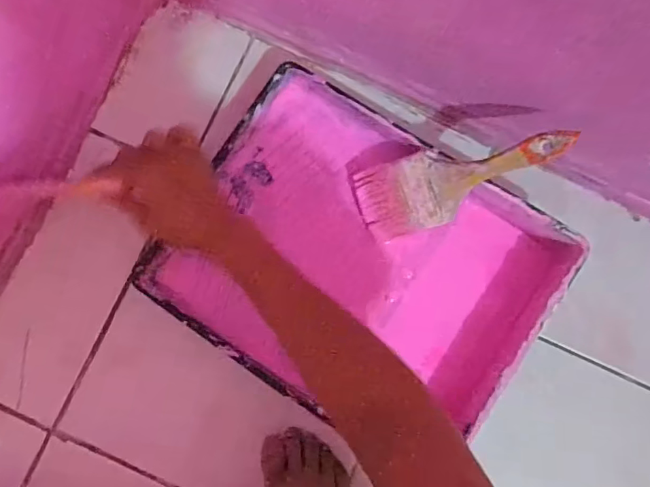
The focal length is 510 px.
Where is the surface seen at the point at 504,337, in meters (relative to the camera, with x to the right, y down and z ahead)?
(0.170, 0.089, 0.486)

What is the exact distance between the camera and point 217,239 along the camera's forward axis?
0.502 m

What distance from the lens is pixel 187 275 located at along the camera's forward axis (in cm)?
50.6

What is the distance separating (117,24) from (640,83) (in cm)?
53.2

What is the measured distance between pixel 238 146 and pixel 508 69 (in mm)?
300

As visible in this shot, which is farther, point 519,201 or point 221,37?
point 221,37

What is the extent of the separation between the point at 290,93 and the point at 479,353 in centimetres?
32.4

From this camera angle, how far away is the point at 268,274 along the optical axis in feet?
1.586

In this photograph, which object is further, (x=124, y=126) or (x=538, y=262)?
(x=124, y=126)

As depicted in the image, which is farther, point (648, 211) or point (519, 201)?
point (648, 211)

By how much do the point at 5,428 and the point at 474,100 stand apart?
1.970ft

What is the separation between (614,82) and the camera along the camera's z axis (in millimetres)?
524

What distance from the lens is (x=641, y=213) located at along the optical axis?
56.2 centimetres

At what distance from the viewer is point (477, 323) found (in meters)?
0.511

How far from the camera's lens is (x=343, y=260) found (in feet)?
1.725

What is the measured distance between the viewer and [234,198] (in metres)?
0.533

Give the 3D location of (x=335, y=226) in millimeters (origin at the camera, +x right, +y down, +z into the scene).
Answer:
(11, -18, 525)

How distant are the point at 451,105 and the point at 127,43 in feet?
1.176

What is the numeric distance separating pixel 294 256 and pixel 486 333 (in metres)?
0.205

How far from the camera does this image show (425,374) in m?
0.518

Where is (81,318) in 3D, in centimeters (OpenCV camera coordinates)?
(-25.7, 8.0, 54.2)
